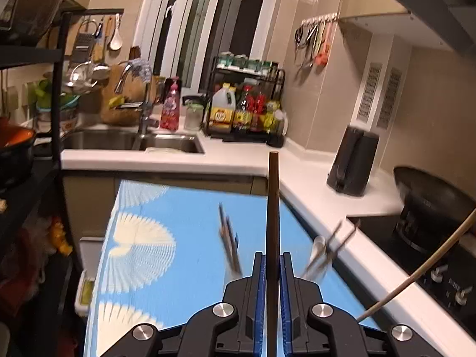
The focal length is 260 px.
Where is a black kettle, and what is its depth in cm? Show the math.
Position in the image: (353, 161)
Endpoints: (342, 193), (365, 130)
Size in the image = sqrt((365 - 342)^2 + (193 - 130)^2) = 67 px
True size: about 24.0 cm
Distance from the camera = focal length * true size / size in the image = 260 * 24.0 / 67 = 93.1 cm
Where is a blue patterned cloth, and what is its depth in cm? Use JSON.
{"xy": [139, 241], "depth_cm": 51.0}
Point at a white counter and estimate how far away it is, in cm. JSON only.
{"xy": [315, 178], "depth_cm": 102.3}
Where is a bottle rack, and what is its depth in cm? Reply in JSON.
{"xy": [248, 107], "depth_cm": 129.4}
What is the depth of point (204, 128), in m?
1.303
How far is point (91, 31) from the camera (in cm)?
87.5
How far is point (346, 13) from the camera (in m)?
0.862
